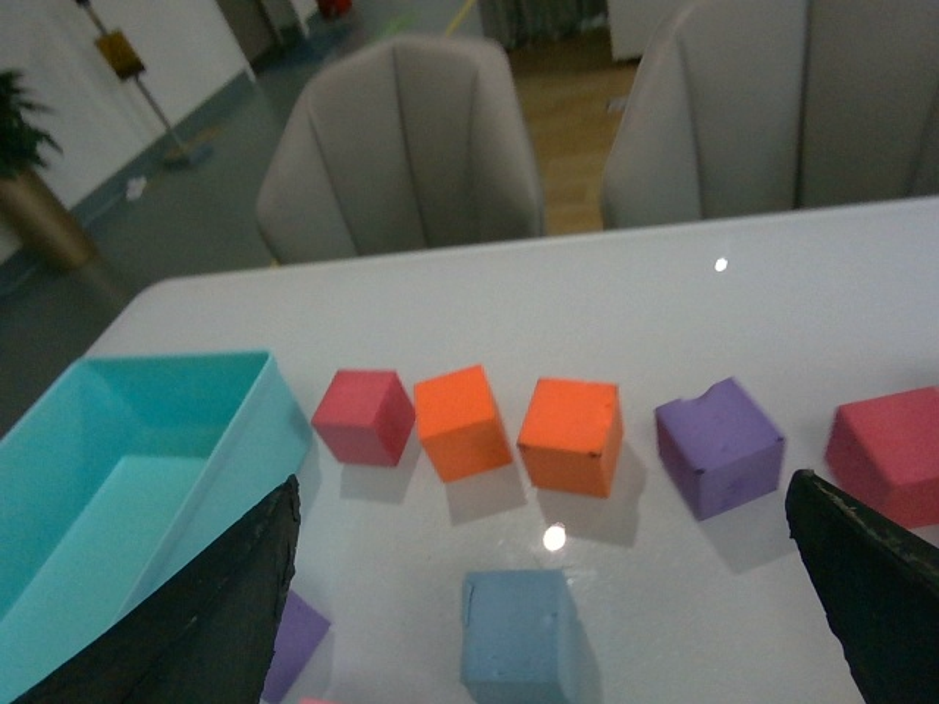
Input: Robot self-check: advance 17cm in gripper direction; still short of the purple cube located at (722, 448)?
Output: yes
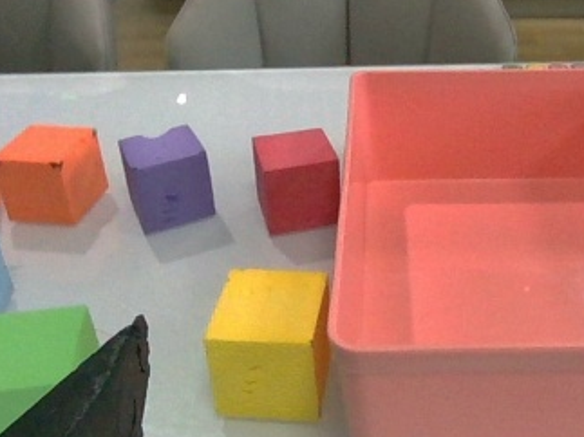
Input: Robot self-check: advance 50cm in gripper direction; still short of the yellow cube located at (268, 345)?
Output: no
